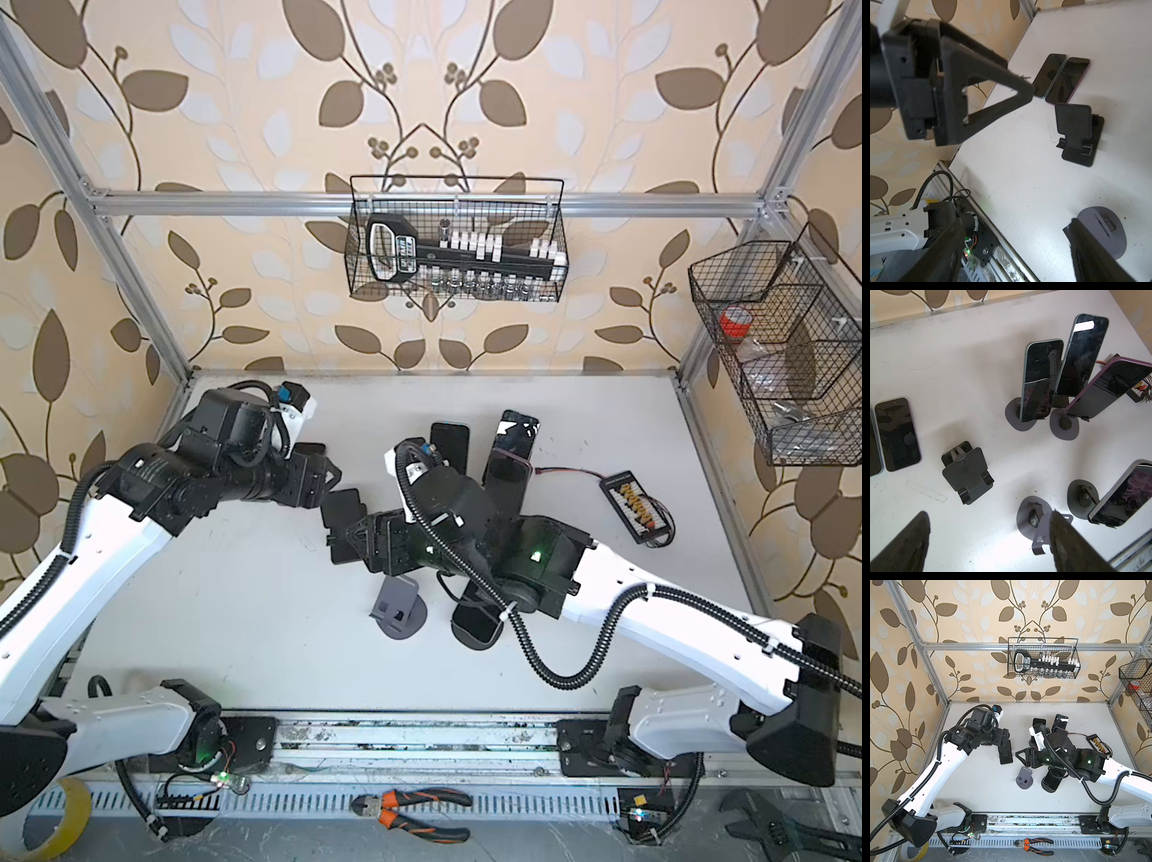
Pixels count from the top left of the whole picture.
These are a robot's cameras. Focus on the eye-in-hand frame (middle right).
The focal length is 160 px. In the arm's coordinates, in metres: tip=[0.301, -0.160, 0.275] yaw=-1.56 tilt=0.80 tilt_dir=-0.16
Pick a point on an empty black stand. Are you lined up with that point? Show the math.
Empty black stand: pixel (967, 472)
Where the gripper would land if lowered straight down: (971, 496)
Offset right in the picture ≈ -0.012 m
Offset up in the picture ≈ 0.039 m
Picture right, in the arm's axes = (cos(yaw), sin(yaw)) = (cos(-1.56), sin(-1.56)) = (0.011, -1.000)
Picture up, in the arm's axes = (-sin(yaw), cos(yaw)) = (1.000, 0.011)
Move = offset right × picture right + offset up × picture up = -0.012 × (0.011, -1.000) + 0.039 × (1.000, 0.011) = (0.039, 0.012) m
Target = tip + move = (0.301, -0.160) + (0.039, 0.012) = (0.340, -0.148) m
Distance to move = √(0.039² + 0.012²) = 0.041 m
Lined up (within 0.02 m)? 0.041 ≥ 0.02, so no
